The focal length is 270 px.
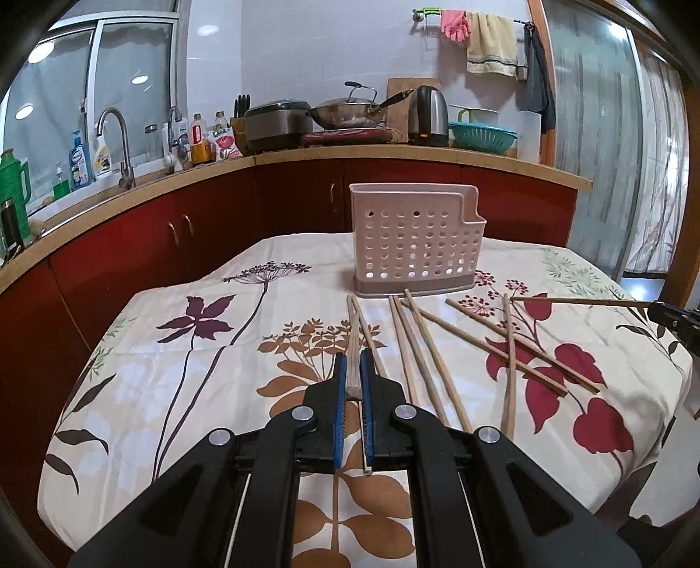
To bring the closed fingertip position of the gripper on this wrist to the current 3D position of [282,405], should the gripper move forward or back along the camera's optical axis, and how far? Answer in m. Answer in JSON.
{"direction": "forward", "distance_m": 0.095}

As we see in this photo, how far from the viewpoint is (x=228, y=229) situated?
83.1 cm

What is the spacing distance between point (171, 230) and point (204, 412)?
0.61m

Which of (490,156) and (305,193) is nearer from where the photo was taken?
(490,156)

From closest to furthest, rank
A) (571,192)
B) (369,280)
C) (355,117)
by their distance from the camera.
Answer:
(369,280), (571,192), (355,117)

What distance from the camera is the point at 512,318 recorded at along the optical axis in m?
0.32

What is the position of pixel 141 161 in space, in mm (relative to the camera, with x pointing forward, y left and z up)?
(893, 1040, 653)

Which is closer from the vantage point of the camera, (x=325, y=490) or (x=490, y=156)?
(x=325, y=490)

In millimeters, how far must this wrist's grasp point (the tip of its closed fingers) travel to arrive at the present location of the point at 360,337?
176

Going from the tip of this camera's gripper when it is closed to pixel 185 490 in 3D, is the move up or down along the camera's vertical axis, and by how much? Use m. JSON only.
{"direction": "down", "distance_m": 0.017}

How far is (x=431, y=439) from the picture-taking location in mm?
66

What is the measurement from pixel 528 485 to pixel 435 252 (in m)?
0.32

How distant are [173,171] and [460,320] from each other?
1316mm

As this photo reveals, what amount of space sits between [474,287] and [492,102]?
1093 millimetres

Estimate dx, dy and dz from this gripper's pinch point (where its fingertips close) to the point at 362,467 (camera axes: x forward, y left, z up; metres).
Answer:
(0.044, -0.008, -0.098)

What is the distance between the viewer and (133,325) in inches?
12.81

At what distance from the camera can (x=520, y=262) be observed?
0.45m

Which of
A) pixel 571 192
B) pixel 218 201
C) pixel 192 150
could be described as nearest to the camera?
pixel 571 192

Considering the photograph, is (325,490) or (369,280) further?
(369,280)

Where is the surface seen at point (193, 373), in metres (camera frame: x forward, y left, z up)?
(0.253, 0.177, -0.089)

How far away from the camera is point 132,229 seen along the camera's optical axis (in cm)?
49.6

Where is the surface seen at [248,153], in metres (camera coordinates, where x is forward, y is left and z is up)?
(1.020, 0.462, 0.630)

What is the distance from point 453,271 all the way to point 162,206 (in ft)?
2.36

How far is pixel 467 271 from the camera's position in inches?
14.52

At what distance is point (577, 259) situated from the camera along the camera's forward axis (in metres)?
0.47

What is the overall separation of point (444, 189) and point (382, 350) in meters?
0.24

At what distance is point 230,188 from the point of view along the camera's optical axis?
79.5 centimetres
